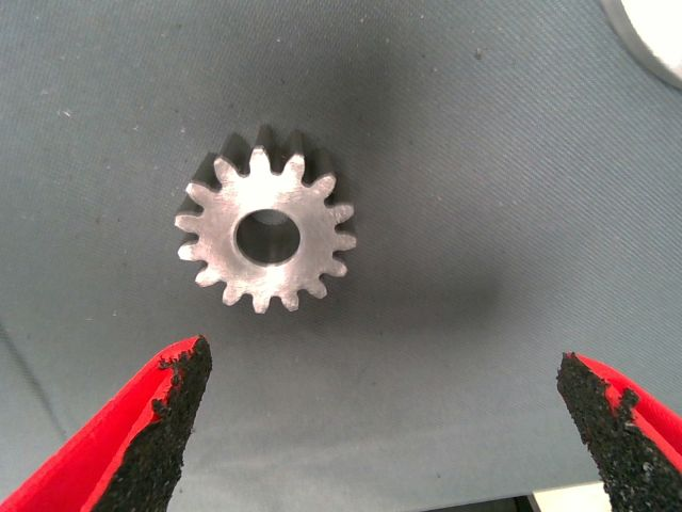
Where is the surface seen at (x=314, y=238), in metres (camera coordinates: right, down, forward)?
(-0.008, -0.005, 0.097)

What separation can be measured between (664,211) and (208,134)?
145mm

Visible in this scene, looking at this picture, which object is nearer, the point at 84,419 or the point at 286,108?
the point at 286,108

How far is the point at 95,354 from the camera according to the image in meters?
0.14

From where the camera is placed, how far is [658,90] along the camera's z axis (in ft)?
0.38

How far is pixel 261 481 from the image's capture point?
177 millimetres

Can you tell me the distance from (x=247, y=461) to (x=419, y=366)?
0.08 m

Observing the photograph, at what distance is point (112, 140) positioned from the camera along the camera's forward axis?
0.343 feet

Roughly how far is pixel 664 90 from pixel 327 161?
9.8 centimetres

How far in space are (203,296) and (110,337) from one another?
3.4 cm

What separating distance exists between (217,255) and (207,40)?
0.05m

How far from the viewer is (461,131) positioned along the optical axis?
0.376ft

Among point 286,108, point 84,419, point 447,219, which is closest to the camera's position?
point 286,108

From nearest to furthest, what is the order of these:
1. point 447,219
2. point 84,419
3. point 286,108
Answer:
point 286,108 → point 447,219 → point 84,419

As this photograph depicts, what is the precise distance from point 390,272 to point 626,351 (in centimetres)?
10.9

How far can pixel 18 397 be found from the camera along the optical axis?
14.0cm

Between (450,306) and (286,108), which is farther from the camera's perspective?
(450,306)

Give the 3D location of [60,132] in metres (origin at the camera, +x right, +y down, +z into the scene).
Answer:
(-0.072, -0.032, 0.102)

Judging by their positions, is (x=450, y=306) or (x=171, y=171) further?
(x=450, y=306)

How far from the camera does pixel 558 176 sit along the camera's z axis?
0.409 feet

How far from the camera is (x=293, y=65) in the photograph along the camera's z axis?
0.333ft

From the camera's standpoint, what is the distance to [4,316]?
125mm

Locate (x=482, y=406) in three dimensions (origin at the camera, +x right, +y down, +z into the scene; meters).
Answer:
(0.056, 0.061, 0.171)
